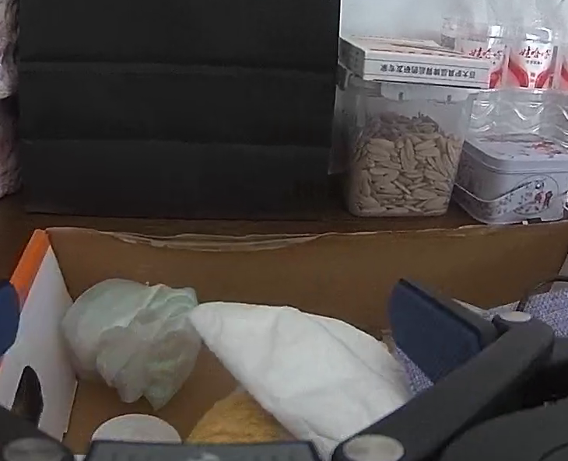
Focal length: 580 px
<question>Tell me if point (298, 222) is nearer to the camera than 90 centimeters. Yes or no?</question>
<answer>yes</answer>
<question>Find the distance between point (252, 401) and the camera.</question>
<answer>about 20.3 centimeters</answer>
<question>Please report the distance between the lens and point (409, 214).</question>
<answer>about 50.3 centimeters</answer>
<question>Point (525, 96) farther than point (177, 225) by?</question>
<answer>about 8.1 centimeters</answer>
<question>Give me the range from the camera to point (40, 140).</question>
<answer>about 43.8 centimeters</answer>
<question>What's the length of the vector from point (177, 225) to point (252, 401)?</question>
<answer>about 28.2 centimeters</answer>
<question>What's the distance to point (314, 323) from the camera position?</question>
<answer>about 24.4 centimeters</answer>
